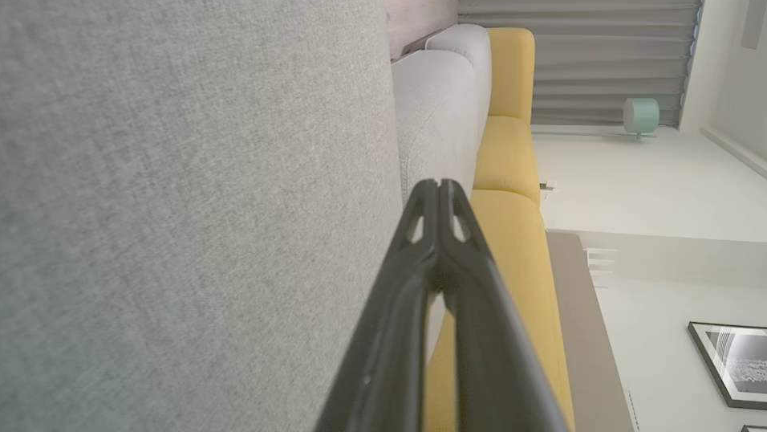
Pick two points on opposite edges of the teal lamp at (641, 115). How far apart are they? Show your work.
Real size ≈ 32.1 cm
Edges: (641, 98), (641, 139)
Size in pixels = 139 − 98 = 41 px
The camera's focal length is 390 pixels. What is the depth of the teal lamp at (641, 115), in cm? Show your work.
Depth = focal length × real size ÷ size in pixels = 390 × 32.1 ÷ 41 = 305.3 cm
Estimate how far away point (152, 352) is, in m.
0.12
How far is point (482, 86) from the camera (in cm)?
187.2
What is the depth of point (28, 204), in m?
0.09
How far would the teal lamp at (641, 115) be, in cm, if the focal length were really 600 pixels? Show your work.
Depth = focal length × real size ÷ size in pixels = 600 × 32.1 ÷ 41 = 469.8 cm
